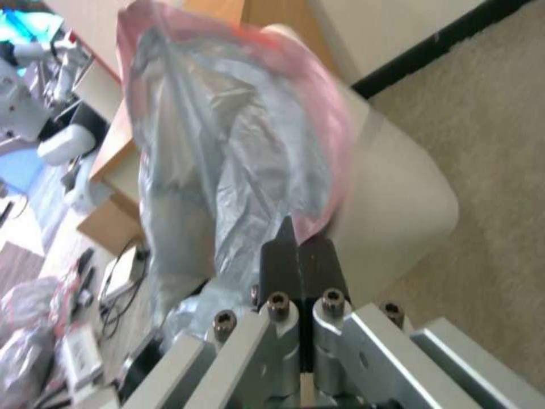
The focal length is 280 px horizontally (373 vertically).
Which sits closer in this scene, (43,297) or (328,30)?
(328,30)

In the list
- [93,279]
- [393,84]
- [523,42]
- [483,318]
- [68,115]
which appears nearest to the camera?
[483,318]

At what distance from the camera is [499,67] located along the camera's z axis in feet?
1.993

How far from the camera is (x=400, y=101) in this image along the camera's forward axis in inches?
28.64

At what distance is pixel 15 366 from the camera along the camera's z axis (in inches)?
48.56

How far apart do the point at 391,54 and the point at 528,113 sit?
306mm

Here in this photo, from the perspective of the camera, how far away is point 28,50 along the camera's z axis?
1603 mm

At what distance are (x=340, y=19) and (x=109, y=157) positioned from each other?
55.4 centimetres

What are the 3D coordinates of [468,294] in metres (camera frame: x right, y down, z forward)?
(0.337, 0.117, 0.485)

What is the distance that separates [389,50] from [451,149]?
251 mm

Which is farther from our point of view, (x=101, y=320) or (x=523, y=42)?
(x=101, y=320)

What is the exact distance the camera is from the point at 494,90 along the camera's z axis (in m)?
0.596

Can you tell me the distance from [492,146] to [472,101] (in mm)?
100

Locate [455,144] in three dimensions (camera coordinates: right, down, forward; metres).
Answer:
(0.390, -0.098, 0.603)

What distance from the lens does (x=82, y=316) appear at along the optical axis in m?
1.365

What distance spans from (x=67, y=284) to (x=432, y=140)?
174.1 centimetres

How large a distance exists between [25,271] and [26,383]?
1847 millimetres

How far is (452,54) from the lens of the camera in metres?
0.687

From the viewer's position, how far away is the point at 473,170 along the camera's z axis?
0.561 metres

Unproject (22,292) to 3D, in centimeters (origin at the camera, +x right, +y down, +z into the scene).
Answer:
(-142.7, 37.1, 156.4)

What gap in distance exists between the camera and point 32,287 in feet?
5.227

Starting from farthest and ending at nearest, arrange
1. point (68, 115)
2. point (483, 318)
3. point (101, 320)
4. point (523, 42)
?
point (68, 115)
point (101, 320)
point (523, 42)
point (483, 318)

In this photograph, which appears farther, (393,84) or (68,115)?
(68,115)
